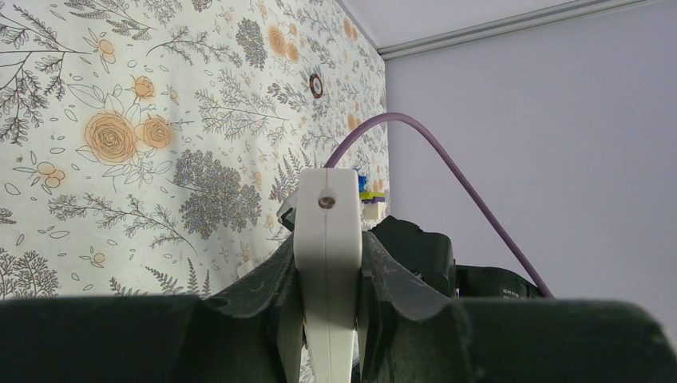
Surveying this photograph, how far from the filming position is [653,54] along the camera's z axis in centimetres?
70.6

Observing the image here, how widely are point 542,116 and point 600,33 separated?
0.675ft

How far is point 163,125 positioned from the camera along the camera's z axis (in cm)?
30.9

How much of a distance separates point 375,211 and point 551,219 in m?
0.41

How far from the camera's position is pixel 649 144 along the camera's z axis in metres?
0.70

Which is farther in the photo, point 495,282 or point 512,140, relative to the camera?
point 512,140

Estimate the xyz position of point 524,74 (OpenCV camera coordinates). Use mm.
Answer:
(441, -289, 815)

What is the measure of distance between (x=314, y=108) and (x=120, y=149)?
0.34 metres

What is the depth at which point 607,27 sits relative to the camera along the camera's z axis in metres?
0.74

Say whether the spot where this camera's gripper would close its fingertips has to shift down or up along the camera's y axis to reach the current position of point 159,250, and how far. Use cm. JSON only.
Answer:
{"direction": "down", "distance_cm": 3.0}

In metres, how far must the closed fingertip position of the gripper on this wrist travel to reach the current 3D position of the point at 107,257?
0.21

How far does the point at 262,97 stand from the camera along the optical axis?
444 millimetres

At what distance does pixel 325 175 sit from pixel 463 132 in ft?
2.74

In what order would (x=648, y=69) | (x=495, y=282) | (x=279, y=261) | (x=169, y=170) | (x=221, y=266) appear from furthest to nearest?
(x=648, y=69) > (x=221, y=266) > (x=169, y=170) > (x=495, y=282) > (x=279, y=261)

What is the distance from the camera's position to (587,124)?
2.469 ft

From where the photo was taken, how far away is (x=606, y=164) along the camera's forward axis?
732 mm

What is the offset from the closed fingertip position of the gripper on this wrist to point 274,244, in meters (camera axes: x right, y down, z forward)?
(-0.084, 0.046, 0.300)

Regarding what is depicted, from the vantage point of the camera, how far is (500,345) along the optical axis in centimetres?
3.2

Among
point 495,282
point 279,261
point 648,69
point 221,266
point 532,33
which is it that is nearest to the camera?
point 279,261

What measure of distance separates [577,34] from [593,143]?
252mm

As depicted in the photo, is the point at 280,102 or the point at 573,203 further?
the point at 573,203

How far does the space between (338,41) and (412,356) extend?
70.0 centimetres

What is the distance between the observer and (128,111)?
280 millimetres

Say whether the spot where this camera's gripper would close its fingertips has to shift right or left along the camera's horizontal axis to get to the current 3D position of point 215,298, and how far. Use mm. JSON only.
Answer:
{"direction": "left", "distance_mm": 25}

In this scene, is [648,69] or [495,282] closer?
[495,282]

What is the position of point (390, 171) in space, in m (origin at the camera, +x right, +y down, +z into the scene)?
(0.139, -0.064, 0.948)

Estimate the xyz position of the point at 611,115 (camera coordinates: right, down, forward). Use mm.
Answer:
(587, -172, 732)
